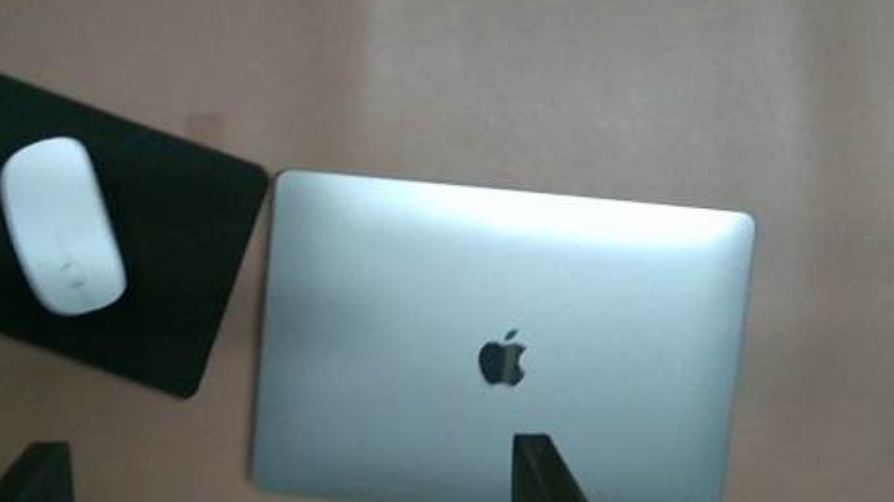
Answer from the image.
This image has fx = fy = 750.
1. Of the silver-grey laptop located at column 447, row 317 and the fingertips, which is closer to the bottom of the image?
The fingertips
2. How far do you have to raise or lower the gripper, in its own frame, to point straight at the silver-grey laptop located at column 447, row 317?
Down: 0.058 m
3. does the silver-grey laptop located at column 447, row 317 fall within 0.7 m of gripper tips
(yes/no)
Yes
